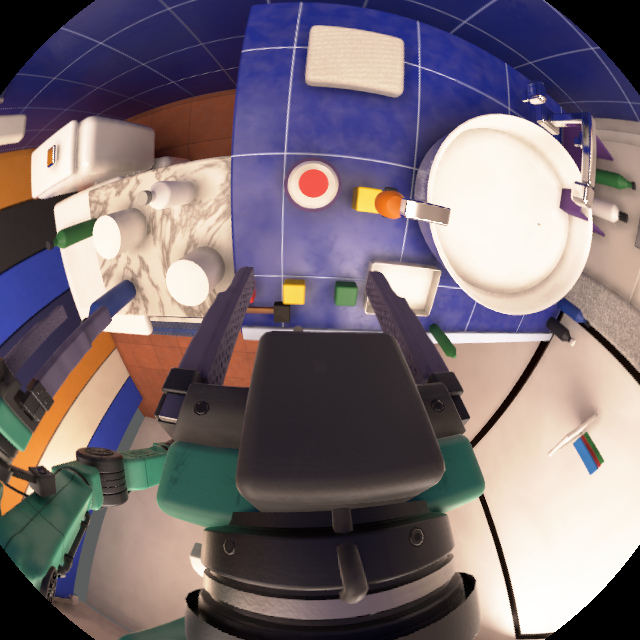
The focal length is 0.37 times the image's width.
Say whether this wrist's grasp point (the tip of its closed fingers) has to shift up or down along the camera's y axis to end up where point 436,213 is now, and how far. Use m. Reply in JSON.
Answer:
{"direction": "up", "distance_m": 0.098}

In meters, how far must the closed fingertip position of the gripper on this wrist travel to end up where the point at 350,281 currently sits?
0.398

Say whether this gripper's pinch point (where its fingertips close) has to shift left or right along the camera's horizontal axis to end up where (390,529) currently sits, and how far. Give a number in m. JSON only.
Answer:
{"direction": "right", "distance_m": 0.018}

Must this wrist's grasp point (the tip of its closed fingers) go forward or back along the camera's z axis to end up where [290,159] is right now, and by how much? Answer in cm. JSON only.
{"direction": "forward", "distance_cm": 23.9}

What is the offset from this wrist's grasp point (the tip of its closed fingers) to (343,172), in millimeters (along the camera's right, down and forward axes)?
(55, -278, 258)

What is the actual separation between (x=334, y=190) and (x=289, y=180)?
0.265 ft

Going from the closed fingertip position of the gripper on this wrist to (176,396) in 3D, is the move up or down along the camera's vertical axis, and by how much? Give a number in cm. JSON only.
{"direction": "down", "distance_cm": 5.5}

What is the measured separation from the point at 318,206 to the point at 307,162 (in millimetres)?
84

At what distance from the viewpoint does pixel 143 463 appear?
0.920 ft

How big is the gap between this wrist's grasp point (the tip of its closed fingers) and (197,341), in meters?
0.096

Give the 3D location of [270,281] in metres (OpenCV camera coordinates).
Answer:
(-0.118, -0.092, 0.547)

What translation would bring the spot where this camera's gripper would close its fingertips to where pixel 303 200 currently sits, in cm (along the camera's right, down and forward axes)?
(-2.2, -17.8, 20.7)

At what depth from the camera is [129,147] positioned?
1.801ft

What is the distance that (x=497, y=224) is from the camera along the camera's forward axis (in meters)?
0.457

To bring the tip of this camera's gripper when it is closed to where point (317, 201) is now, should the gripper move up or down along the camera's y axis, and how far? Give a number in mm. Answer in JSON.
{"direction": "up", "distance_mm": 177}

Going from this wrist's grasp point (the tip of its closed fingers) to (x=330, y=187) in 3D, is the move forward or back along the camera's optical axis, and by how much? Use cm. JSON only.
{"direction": "forward", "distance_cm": 19.7}

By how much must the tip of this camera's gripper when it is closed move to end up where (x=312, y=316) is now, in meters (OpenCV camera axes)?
(-0.013, 0.021, 0.436)

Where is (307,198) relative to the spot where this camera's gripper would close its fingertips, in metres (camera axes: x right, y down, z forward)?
(-0.015, -0.181, 0.206)

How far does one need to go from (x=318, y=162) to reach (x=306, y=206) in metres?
0.084

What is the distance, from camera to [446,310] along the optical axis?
2.000ft
